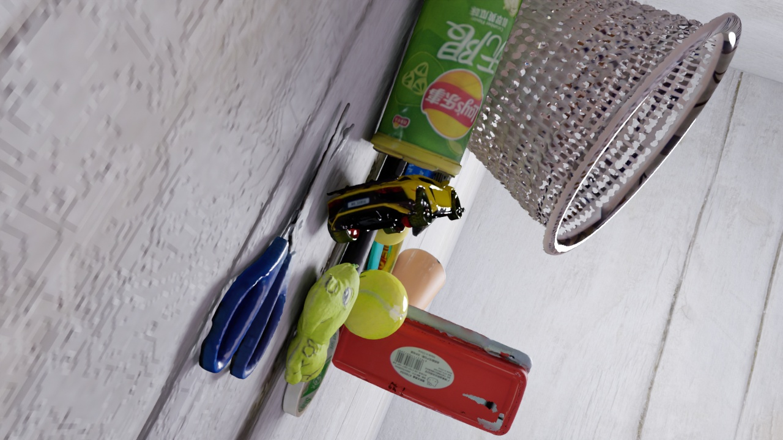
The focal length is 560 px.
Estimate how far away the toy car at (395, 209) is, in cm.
42.2
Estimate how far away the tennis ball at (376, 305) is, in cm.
53.1
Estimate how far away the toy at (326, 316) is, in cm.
42.7
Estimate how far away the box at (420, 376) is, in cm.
61.2
